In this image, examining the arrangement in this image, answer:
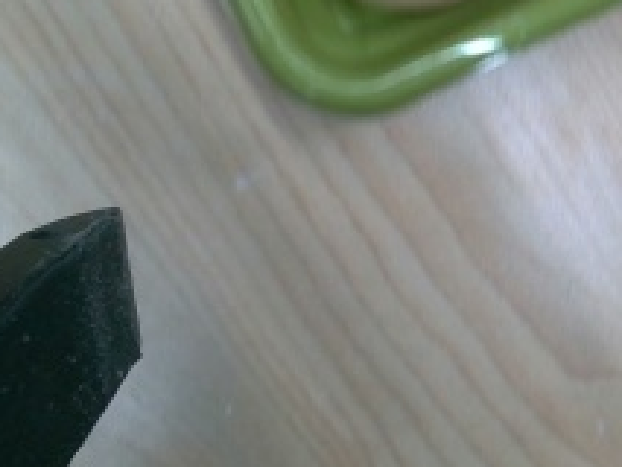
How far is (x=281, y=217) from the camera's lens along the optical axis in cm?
16.1

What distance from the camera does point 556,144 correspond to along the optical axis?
0.153 m

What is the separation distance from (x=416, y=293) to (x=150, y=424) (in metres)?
0.077

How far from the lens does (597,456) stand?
0.169 m

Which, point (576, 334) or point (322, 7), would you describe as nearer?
point (322, 7)

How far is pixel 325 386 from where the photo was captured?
0.556 ft

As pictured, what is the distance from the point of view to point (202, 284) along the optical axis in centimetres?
16.5

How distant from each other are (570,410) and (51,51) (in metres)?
0.159

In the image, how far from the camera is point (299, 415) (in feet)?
0.564

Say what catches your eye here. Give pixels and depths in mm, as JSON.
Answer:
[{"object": "dish", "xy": [407, 65], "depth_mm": 115}]

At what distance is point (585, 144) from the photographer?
0.499ft

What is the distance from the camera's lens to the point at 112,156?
16.0 cm

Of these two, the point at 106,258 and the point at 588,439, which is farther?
the point at 588,439

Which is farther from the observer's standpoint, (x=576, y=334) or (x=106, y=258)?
(x=576, y=334)

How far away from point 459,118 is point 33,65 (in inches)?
3.97

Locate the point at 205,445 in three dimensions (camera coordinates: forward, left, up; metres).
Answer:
(0.174, 0.027, -0.056)

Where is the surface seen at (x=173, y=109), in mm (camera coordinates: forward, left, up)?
(157, 32, 30)

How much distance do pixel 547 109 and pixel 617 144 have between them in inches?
0.82
